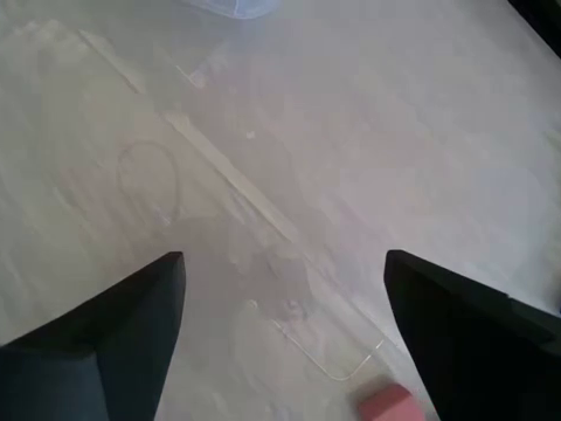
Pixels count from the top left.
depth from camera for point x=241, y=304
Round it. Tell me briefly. Depth: 18 cm.
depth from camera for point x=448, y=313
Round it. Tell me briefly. Depth: 8 cm.
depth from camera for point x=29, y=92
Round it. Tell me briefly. Depth: 17 cm.
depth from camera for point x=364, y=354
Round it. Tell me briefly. Depth: 19 cm.
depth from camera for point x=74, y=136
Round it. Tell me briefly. Depth: 17 cm.
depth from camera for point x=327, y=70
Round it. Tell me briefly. Depth: 20 cm.
